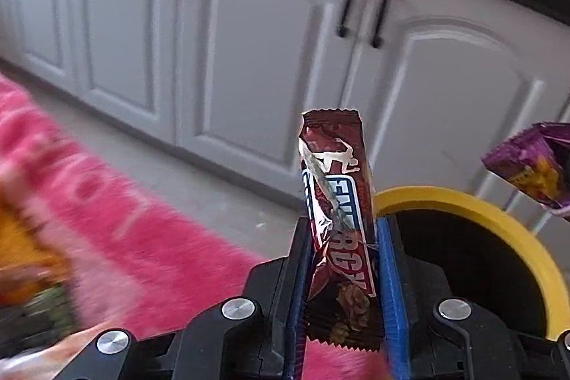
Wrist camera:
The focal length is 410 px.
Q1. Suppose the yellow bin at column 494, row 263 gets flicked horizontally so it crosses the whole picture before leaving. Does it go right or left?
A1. Left

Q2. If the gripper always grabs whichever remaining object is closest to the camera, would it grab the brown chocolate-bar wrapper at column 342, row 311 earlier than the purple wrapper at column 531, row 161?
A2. Yes

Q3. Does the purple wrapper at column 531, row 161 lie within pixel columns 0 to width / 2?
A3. No

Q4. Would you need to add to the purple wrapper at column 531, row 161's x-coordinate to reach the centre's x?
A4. No

